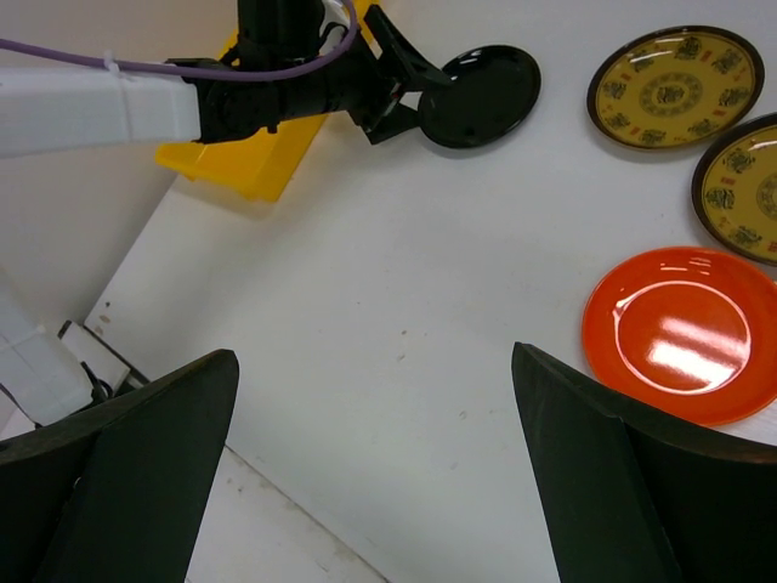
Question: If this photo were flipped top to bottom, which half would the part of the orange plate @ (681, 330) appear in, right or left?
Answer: right

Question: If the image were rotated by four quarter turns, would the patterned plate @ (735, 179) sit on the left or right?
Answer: right

